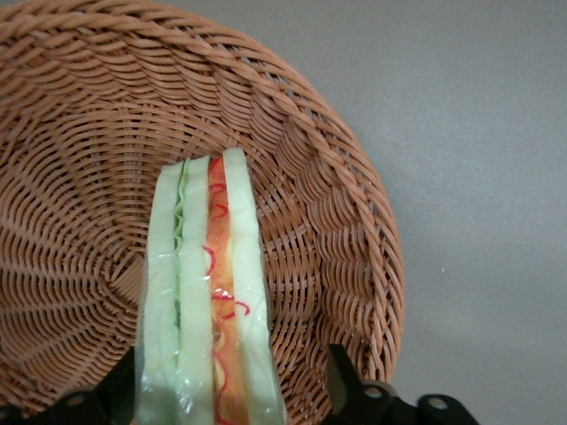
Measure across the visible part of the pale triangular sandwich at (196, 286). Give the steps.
Actual span: about 4.8 cm
Opposite edges: (144, 286), (265, 286)
Span in the image = 265 - 144 = 121 px
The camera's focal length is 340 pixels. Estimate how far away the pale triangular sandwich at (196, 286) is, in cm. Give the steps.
Depth = focal length * actual span / span in the image = 340 * 4.8 / 121 = 13.5 cm
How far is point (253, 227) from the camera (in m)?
0.15
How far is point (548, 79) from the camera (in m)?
0.20
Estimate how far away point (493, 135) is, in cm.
21.0
